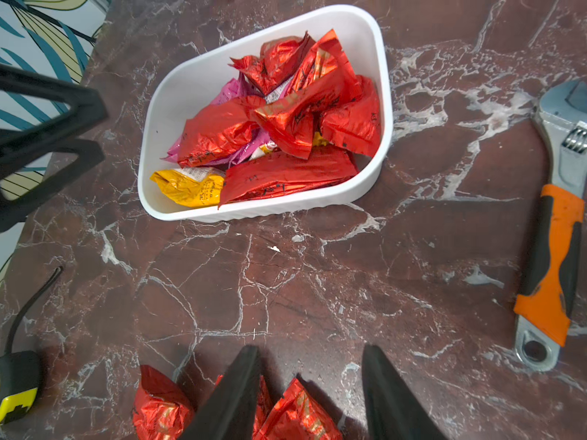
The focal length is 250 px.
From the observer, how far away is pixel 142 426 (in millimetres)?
231

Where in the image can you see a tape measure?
[11, 392]

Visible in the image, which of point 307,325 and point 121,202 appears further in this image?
point 121,202

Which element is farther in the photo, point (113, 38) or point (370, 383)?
point (113, 38)

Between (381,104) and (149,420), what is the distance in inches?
12.79

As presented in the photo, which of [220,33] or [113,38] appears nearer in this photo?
[220,33]

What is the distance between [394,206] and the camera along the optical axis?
0.22m

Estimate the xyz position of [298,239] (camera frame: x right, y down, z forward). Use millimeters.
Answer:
(5, 18, 249)

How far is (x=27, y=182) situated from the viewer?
491 millimetres

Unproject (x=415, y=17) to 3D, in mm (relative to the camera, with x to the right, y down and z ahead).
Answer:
(130, -202, 252)

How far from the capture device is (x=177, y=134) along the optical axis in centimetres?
29.1

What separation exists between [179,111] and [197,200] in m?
0.13

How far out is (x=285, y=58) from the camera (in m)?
0.22

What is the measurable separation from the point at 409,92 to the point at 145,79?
0.40 meters

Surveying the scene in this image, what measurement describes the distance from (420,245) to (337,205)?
0.08 meters

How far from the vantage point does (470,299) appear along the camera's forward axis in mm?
184

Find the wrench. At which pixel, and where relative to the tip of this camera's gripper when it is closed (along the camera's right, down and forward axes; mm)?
(557, 236), offset (177, -38, 65)

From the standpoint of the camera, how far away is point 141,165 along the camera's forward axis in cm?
26.2

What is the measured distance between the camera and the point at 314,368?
218 mm
